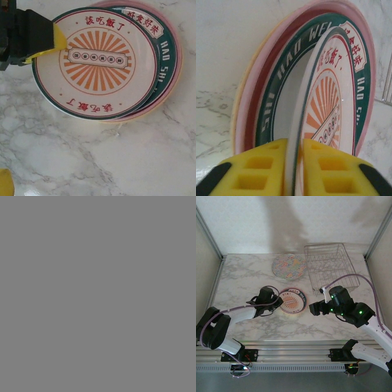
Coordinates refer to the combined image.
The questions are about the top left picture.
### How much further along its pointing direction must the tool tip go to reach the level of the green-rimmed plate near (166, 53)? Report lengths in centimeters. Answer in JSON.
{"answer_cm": 26.2}

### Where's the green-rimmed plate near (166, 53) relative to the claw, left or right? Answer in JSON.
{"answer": "right"}

